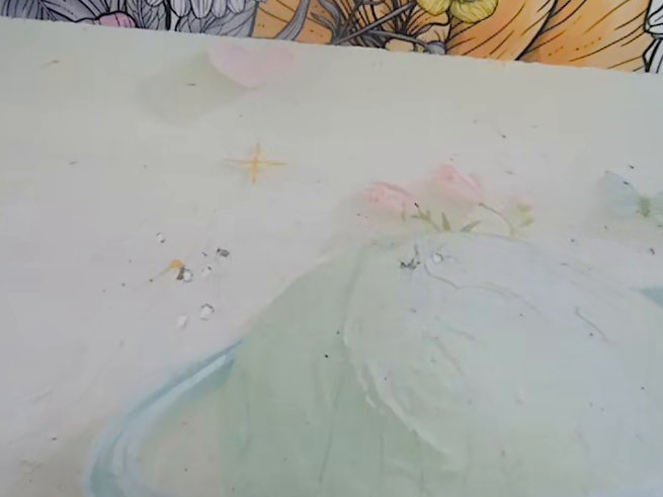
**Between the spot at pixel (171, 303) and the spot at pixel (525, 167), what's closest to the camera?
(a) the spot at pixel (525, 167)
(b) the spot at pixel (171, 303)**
b

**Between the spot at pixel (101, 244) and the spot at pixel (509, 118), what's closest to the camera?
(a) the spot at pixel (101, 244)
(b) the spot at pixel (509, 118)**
a

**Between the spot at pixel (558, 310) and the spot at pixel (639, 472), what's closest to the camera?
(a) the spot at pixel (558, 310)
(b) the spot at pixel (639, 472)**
b

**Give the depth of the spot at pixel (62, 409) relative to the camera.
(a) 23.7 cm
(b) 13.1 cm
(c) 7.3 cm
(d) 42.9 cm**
a

